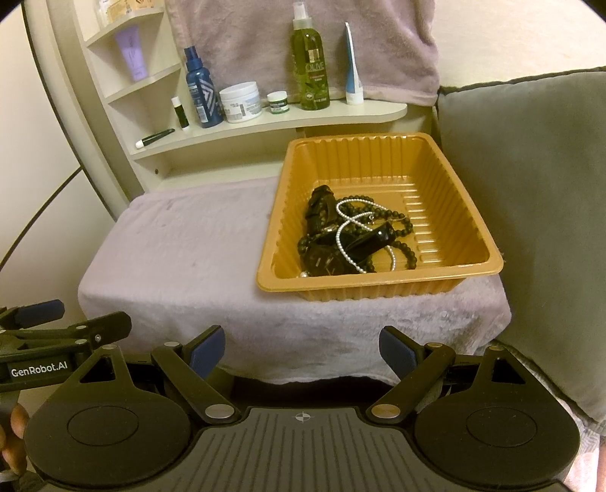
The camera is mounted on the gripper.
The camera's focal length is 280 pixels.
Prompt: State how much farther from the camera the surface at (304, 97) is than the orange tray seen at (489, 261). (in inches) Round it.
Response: ~7 inches

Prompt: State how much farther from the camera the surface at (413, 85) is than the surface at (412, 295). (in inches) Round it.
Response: ~4 inches

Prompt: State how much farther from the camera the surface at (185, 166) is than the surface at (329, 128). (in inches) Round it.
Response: ~7 inches

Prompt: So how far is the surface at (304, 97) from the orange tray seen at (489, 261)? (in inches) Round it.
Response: ~13 inches

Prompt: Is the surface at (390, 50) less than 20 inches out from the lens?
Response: yep

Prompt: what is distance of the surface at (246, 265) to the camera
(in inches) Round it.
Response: ~13 inches

